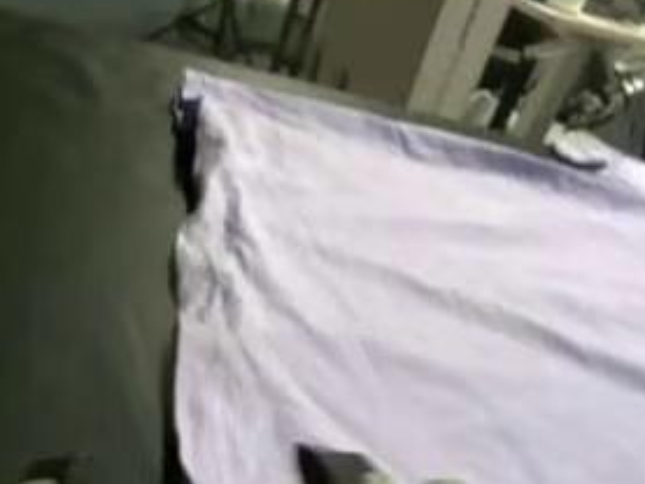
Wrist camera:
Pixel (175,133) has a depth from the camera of 469 millimeters.
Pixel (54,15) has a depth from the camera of 3363 millimeters.
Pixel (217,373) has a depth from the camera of 269 millimeters.
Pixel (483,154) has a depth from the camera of 580 millimeters.
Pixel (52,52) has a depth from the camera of 525 millimeters.
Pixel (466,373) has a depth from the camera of 331 millimeters.
